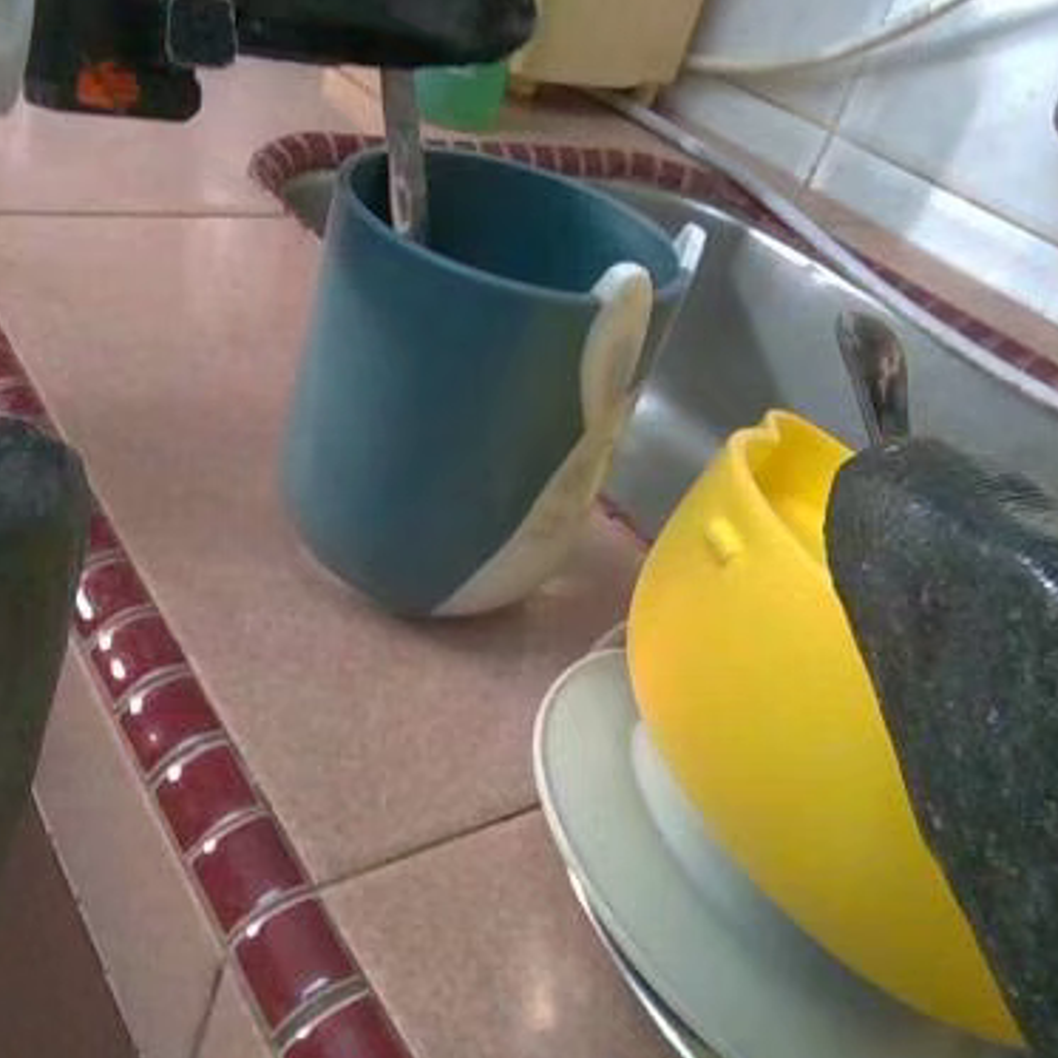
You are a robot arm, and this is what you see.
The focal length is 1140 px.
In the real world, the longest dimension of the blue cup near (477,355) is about five inches.
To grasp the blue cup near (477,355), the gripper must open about three inches.
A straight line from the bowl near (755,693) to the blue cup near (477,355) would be four inches long.
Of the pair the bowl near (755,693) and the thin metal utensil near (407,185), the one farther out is the thin metal utensil.
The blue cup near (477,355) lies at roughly nine inches from the camera.
